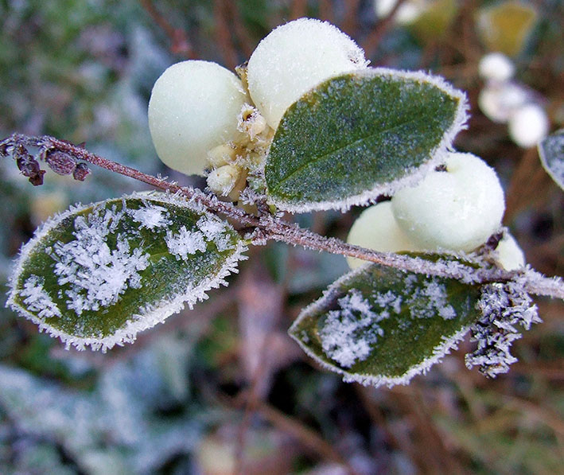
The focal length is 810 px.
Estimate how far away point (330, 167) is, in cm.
8.6
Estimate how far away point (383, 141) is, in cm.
8.4
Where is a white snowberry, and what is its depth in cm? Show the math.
Location: (297, 63)
Opposite edges: (250, 93), (345, 34)
Apparent span = sqrt((345 - 250)^2 + (93 - 34)^2) = 112 px
True span: about 1.2 cm
Distance = focal length * true span / apparent span = 810 * 1.2 / 112 = 8.7 cm
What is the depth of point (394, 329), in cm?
9.5
